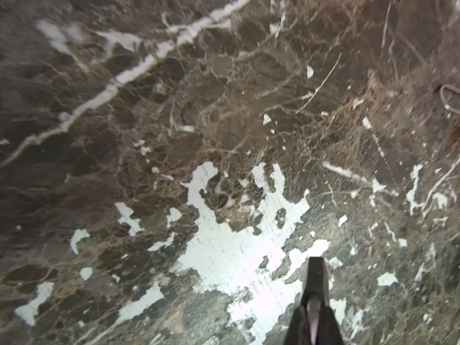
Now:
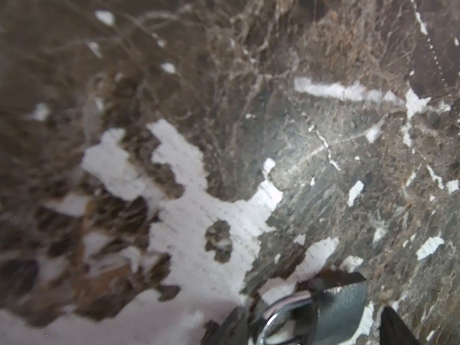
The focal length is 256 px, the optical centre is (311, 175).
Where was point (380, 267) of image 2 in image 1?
[352, 275]
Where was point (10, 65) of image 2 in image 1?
[247, 139]
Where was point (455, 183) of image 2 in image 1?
[404, 241]
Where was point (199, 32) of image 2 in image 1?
[295, 139]
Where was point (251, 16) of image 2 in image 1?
[312, 137]
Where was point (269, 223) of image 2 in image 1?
[301, 218]
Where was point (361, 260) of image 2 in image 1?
[341, 264]
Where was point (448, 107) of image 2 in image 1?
[397, 194]
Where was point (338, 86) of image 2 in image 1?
[340, 169]
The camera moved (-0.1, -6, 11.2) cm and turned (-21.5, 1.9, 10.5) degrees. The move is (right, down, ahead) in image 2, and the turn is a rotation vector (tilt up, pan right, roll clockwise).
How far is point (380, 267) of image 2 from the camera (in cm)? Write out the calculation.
Same point in image 1: (352, 275)
Lens distortion: small, but non-square pixels can throw off triangulation
Depth ~ 13.8 cm
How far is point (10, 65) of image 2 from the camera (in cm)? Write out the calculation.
Same point in image 1: (247, 139)
Lens distortion: small, but non-square pixels can throw off triangulation
Depth ~ 5.1 cm
